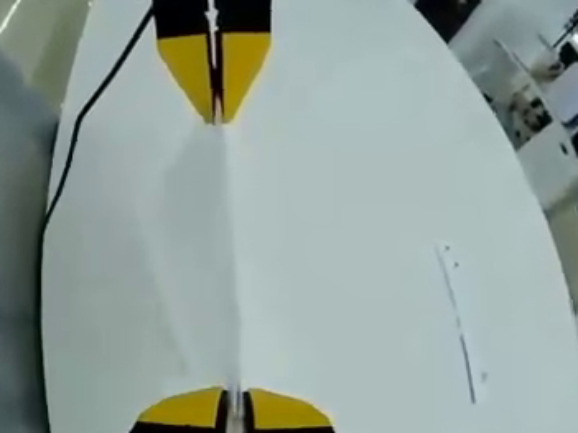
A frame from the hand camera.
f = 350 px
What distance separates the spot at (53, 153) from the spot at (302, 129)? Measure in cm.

Approximately 37.1 centimeters.

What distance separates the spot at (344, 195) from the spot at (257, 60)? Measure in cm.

Approximately 39.2 centimeters.

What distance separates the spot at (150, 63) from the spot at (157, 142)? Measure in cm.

Approximately 16.6 centimeters.

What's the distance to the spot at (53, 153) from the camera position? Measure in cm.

Approximately 36.6 centimeters.

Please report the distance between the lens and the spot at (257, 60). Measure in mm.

Approximately 137 millimeters.

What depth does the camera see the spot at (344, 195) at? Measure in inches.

Approximately 20.3 inches.

